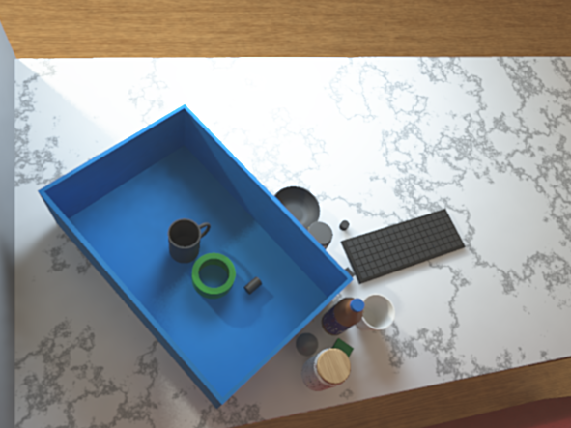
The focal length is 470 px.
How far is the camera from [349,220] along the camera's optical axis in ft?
4.416

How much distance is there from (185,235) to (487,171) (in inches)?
38.42

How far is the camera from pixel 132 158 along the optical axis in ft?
3.926

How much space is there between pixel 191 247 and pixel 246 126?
0.465 m

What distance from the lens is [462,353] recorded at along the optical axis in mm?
1241

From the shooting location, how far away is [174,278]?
1173 millimetres

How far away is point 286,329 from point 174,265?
325 millimetres

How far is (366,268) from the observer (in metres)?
1.274

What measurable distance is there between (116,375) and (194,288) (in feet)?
0.865

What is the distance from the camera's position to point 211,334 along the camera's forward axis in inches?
44.53

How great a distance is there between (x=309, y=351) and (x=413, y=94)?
950 mm

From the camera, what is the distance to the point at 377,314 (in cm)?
122.2

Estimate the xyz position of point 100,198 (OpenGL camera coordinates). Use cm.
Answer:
(-47.3, 3.8, -122.6)

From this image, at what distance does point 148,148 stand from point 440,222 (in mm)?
840

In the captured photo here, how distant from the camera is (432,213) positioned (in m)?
1.397

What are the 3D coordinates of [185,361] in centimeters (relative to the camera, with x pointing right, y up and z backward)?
(-19.9, -29.7, -93.6)

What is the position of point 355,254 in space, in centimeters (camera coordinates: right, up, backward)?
(19.0, -11.1, -128.4)

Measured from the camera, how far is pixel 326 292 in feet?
3.998
